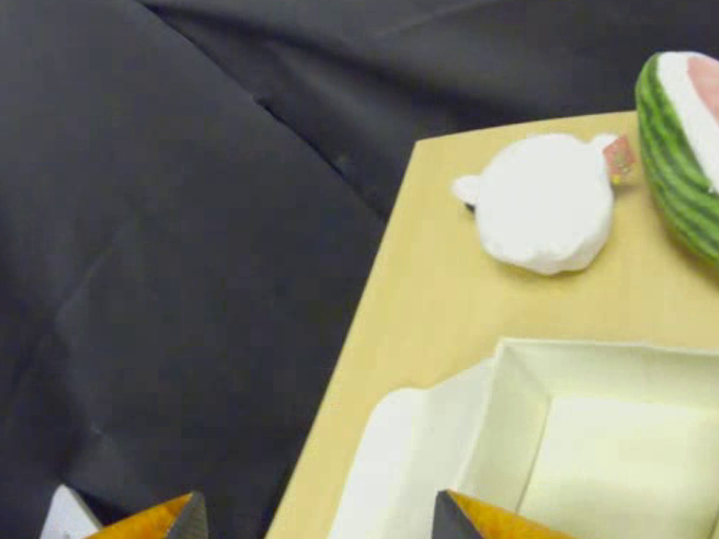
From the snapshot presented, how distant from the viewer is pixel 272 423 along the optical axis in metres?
1.011

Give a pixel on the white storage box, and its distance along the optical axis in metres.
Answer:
[636, 462], 0.299 metres

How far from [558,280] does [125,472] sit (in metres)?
0.931

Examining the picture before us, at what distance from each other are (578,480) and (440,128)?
69.7 centimetres

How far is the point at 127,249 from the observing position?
30.14 inches

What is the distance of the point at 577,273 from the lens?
45.7cm

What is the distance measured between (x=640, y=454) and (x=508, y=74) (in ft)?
2.065

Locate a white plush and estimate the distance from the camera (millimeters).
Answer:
(542, 203), 408 millimeters

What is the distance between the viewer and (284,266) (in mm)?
953

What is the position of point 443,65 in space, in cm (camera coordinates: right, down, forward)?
(13.9, -38.0, 67.5)

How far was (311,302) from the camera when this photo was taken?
3.300ft

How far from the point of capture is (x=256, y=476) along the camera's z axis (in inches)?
39.65

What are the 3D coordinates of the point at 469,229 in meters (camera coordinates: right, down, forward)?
(0.142, -0.061, 0.588)

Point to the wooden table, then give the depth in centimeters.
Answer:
(433,318), 53.4 centimeters

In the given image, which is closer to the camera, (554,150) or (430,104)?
(554,150)

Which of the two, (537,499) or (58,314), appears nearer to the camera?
(537,499)

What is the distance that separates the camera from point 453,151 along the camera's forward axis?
71.3 centimetres

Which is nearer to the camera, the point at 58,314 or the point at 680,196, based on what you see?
the point at 680,196

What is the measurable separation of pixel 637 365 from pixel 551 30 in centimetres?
56.0

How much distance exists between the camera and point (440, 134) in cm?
81.9
